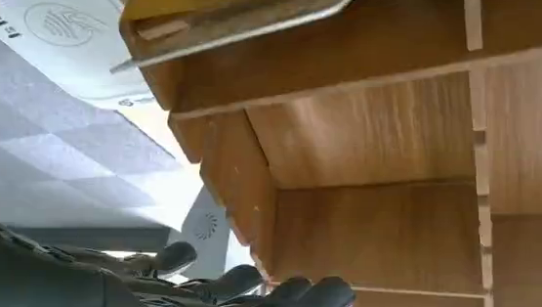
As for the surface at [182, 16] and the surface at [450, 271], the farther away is the surface at [450, 271].
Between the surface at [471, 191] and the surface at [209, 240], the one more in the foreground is the surface at [471, 191].
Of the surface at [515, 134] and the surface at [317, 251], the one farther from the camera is the surface at [317, 251].
